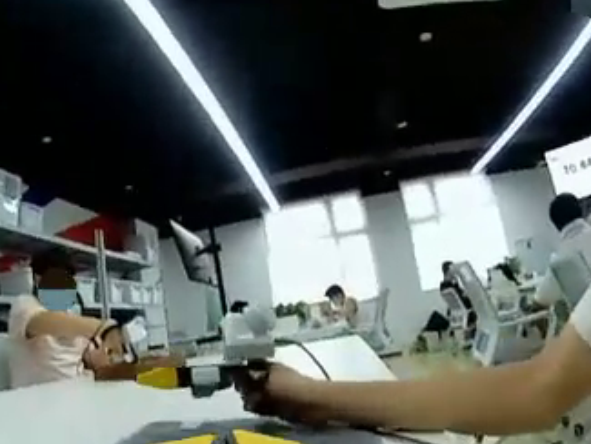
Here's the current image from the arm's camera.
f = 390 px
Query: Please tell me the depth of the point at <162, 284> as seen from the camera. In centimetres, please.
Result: 510.2 centimetres
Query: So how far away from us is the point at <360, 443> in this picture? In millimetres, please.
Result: 348 millimetres
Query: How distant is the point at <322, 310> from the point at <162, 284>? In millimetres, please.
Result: 2392 millimetres
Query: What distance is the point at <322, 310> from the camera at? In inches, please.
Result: 160.4 inches
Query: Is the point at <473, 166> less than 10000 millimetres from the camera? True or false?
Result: true
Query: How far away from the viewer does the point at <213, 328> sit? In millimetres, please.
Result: 2163 millimetres
